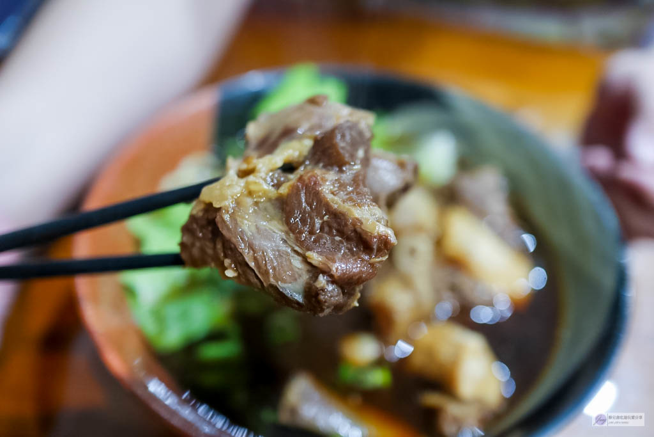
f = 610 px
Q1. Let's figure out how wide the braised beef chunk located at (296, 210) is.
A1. 4.7 centimeters

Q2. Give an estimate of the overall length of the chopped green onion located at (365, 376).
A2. close to 2.0 centimeters

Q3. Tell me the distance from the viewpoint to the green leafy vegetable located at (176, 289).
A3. The camera is 23.5 centimeters from the green leafy vegetable located at (176, 289).

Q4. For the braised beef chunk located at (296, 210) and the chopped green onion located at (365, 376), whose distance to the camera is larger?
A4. The more distant is the chopped green onion.

